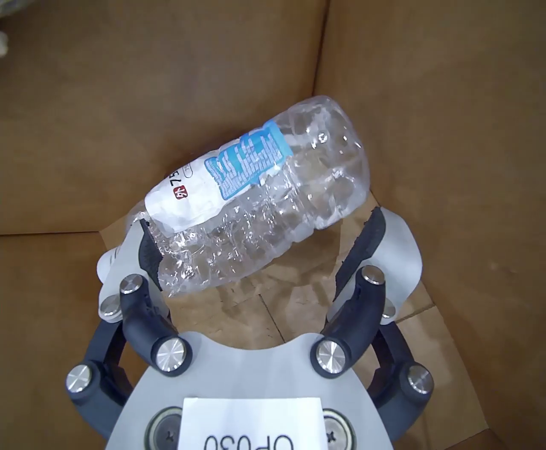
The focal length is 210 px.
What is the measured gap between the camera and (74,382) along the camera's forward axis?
0.061m

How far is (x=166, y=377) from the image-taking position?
0.181 feet

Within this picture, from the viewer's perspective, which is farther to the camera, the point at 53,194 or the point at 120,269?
the point at 53,194

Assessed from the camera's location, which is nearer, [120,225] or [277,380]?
[277,380]

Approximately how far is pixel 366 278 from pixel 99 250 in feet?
0.698

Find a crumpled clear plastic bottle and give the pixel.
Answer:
(264, 191)

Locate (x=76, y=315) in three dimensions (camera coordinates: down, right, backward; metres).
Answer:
(0.065, -0.128, -0.144)

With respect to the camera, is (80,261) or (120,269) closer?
(120,269)

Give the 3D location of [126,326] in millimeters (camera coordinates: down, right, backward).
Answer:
(34, -44, -69)

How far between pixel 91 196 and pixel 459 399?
0.996ft

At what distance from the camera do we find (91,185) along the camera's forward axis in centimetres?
14.2

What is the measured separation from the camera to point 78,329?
0.461ft

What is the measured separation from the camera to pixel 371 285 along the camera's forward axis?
0.072 m

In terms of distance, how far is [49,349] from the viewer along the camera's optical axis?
0.121m

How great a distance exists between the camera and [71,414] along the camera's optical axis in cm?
11.0

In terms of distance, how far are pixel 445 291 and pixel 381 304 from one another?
0.102 meters

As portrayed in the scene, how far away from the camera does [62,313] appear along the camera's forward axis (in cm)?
13.7

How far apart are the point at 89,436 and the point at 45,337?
0.210 ft
